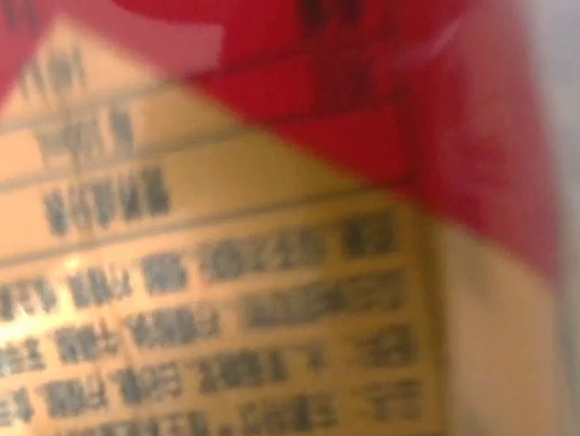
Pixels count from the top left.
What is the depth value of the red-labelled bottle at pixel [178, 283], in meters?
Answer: 0.051 m.
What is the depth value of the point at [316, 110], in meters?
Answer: 0.050 m.
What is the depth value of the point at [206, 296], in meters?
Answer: 0.051 m.
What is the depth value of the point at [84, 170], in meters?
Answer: 0.051 m.
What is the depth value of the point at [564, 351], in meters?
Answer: 0.092 m.
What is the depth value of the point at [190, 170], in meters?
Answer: 0.051 m.
